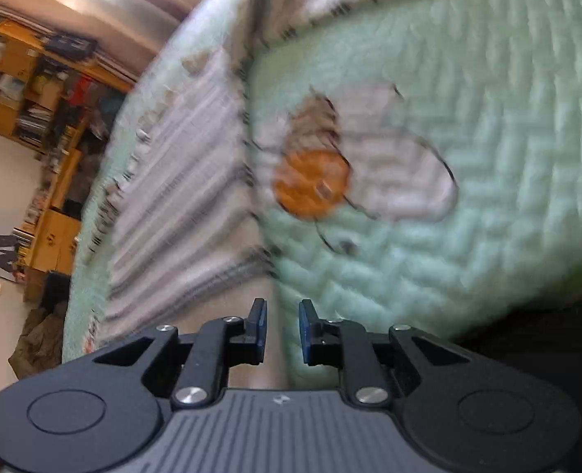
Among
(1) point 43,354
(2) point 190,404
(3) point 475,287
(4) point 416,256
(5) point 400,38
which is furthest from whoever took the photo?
(1) point 43,354

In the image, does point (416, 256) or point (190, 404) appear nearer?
point (190, 404)

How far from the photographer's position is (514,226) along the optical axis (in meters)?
0.102

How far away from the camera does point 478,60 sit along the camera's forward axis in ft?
0.422

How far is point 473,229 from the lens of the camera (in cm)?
11.7

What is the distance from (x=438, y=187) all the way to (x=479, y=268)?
0.149 ft

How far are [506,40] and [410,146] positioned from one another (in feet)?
0.309

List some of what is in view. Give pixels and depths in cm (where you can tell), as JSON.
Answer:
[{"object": "green quilt", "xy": [488, 171], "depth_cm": 11.7}, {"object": "striped garment", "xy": [184, 195]}]

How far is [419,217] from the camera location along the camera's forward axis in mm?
140

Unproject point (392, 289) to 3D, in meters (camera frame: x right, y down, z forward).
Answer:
(0.049, 0.025, 0.141)

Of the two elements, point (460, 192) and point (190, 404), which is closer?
point (190, 404)

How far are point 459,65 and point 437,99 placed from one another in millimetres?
29

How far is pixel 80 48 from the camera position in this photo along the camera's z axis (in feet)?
5.476

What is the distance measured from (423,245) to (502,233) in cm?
3.9

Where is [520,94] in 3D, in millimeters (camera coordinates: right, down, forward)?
(115, -70, 108)

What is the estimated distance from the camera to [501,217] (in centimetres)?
10.8

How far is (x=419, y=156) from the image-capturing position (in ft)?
0.486

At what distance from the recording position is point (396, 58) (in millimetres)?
176
